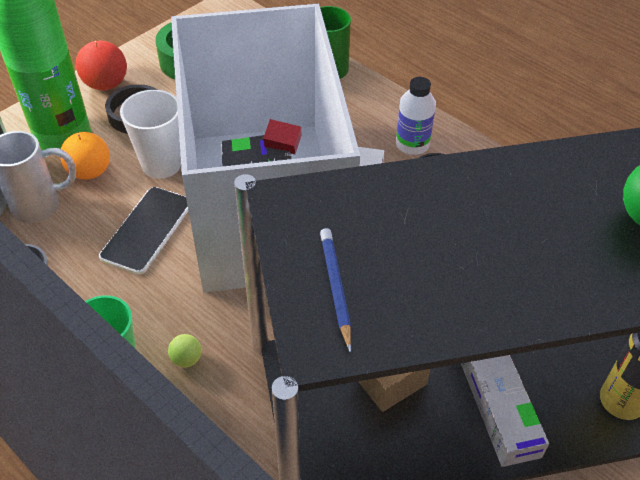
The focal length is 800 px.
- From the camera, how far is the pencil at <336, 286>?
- Maybe 68.0 centimeters.
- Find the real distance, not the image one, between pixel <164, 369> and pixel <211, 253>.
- About 15.2 centimeters apart.
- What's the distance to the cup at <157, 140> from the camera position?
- The depth is 111.3 centimeters.
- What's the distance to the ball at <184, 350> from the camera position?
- About 95.0 centimeters.
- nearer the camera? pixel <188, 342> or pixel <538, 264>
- Should be pixel <538, 264>.
